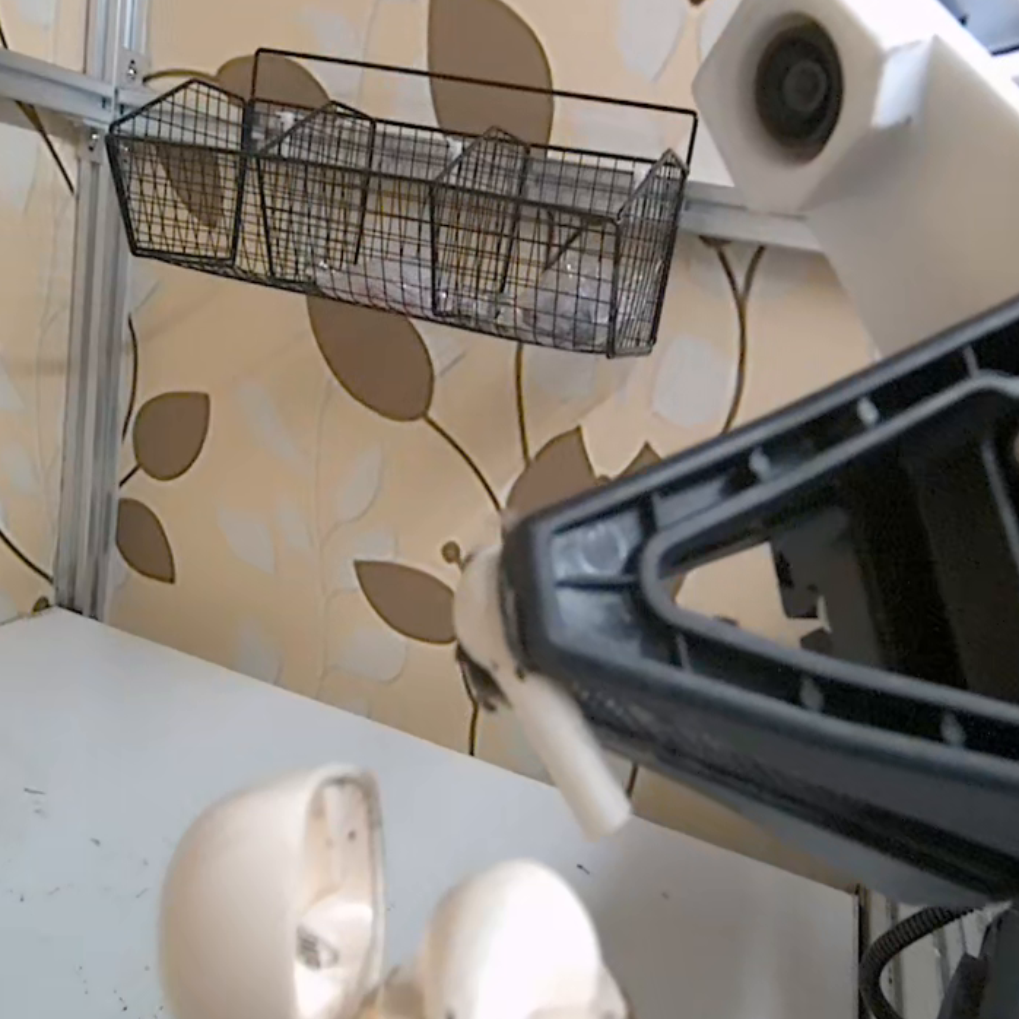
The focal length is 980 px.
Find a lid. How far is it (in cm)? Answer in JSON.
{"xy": [267, 913], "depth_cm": 7.3}
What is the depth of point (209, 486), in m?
0.89
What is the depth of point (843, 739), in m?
0.10
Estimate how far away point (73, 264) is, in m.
0.85
